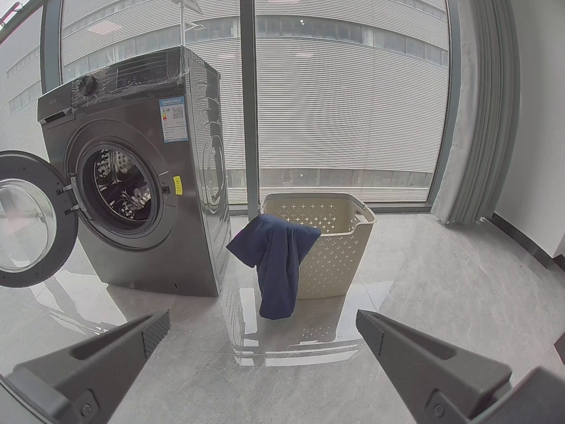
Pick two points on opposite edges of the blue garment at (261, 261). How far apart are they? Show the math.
Real size ≈ 21.9 cm
Edges: (231, 251), (298, 275)
Size in the image = √((298 - 231)² + (275 - 251)²) = 71 px
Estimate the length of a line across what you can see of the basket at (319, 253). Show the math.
Real size ≈ 41.3 cm
Edges: (318, 193), (320, 297)
Size in the image = √((320 - 318)² + (297 - 193)²) = 104 px
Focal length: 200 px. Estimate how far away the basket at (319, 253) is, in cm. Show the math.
Distance = focal length · real size / size in the image = 200 · 41.3 / 104 = 79.4 cm
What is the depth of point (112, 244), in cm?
64.7
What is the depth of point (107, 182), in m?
0.793
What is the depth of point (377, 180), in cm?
132.1
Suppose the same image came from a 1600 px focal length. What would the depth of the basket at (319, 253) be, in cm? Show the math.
Distance = focal length · real size / size in the image = 1600 · 41.3 / 104 = 635.4 cm
